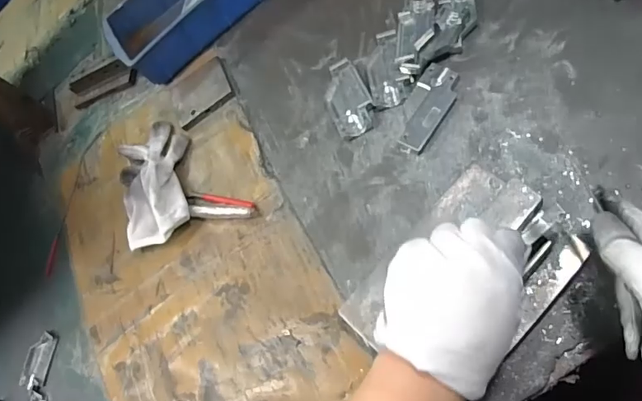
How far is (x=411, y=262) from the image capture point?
0.960ft

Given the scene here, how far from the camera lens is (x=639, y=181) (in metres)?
0.359

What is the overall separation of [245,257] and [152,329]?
5.06 inches

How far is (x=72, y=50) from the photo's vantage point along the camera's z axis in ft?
2.439

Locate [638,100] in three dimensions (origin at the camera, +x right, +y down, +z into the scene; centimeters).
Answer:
(27.9, -9.7, 38.4)

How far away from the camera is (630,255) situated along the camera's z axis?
0.831 feet

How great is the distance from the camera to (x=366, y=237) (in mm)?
432

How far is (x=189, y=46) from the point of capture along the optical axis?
1.907ft

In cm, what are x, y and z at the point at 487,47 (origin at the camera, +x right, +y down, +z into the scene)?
(15.6, -15.1, 45.8)

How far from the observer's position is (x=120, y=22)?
0.611m

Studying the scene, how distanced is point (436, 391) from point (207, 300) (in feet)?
0.899

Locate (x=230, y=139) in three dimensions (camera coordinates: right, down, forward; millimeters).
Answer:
(-95, -65, 530)

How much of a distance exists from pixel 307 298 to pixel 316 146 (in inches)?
5.77

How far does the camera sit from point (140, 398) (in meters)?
0.464

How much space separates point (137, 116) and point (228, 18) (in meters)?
0.163

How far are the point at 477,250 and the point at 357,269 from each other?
16.1cm

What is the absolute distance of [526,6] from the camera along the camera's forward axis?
0.456 meters
